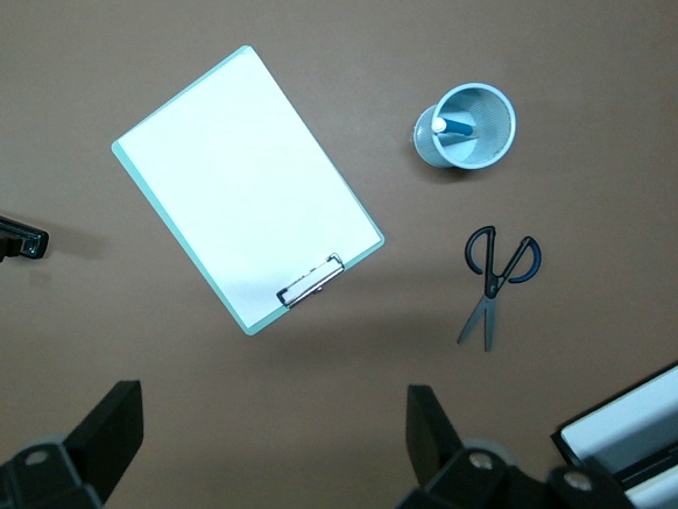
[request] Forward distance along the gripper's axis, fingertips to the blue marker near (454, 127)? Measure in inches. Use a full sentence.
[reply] The forward distance from the fingertips along the gripper's axis to the blue marker near (454, 127) is 13.9 in.
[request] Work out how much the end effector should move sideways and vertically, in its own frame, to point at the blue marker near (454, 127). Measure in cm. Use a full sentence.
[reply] The in-plane displacement from the gripper axis to the blue marker near (454, 127) amounts to 17.7 cm to the right and 13.5 cm up.
